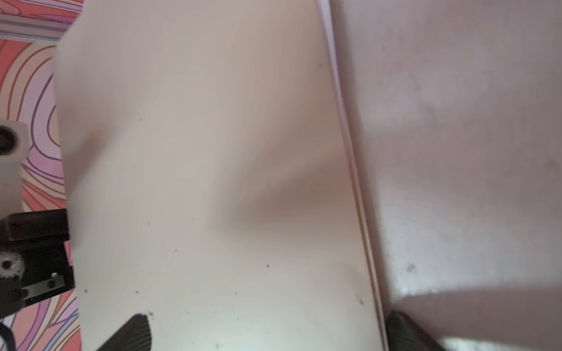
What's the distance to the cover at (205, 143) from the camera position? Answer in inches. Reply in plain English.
Depth: 5.1 in.

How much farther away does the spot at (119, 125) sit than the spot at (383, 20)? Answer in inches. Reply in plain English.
Estimated 3.5 in.

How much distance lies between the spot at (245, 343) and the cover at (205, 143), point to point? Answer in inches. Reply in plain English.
Best guess: 3.5 in.

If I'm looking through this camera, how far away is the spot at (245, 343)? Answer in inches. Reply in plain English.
The camera is 4.9 in from the spot at (245, 343).

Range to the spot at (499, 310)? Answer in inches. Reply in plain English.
The depth is 2.9 in.

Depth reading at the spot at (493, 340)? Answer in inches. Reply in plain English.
That's 3.0 in.

